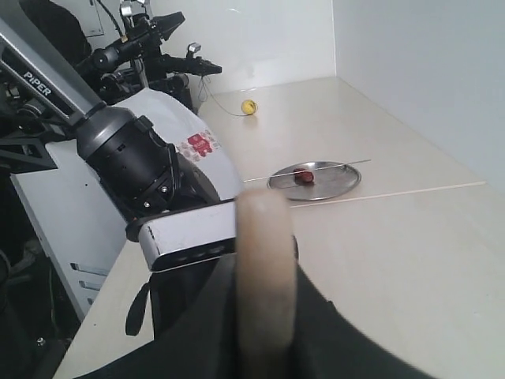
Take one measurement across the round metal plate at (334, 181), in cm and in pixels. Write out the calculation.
Actual size ≈ 20.0 cm
Edge pixels: (268, 180), (360, 180)
Size in pixels = 360 − 268 = 92 px
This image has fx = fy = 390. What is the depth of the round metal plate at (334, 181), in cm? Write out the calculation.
Depth = focal length × actual size ÷ size in pixels = 390 × 20.0 ÷ 92 = 84.8 cm
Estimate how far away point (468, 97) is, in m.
0.760
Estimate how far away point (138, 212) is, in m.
0.345
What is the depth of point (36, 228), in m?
1.306
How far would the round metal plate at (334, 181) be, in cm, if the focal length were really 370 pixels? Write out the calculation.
Depth = focal length × actual size ÷ size in pixels = 370 × 20.0 ÷ 92 = 80.4 cm
